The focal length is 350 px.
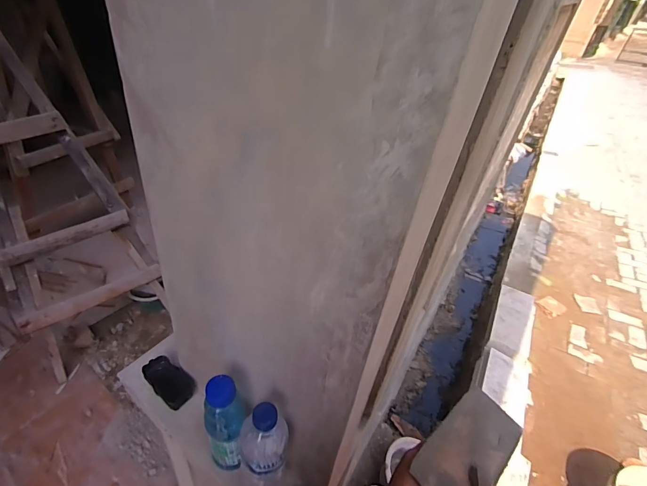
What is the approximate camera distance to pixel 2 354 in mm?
1318

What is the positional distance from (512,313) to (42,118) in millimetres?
2259

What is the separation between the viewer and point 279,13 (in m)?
0.241

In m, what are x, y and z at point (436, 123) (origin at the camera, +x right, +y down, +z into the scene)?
(0.065, -0.070, 0.214)

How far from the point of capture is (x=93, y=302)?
125.0 centimetres

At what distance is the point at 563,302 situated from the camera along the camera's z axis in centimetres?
240.5

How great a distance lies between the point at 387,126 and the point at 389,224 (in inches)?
2.69

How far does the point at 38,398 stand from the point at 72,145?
94.9cm

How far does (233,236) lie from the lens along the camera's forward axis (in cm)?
39.1

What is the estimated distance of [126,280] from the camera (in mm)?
1339

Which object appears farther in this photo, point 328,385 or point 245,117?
point 328,385

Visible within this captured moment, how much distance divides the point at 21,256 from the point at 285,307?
1177 millimetres

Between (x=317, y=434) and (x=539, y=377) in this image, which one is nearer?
(x=317, y=434)

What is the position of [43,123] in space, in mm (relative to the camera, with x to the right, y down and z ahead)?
(-854, -363, 1010)

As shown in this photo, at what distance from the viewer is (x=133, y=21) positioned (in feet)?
1.057

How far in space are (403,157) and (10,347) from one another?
1.807m

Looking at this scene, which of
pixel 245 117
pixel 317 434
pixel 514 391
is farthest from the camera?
pixel 514 391

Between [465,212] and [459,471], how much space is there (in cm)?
70.4

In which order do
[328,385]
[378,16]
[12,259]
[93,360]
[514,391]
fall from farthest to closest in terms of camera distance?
[514,391], [93,360], [12,259], [328,385], [378,16]

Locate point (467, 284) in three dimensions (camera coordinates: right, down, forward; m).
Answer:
(1.074, 0.312, 2.769)

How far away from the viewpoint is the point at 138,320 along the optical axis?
1541 mm

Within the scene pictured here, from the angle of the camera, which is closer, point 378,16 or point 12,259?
point 378,16

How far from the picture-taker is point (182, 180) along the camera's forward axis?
0.399m
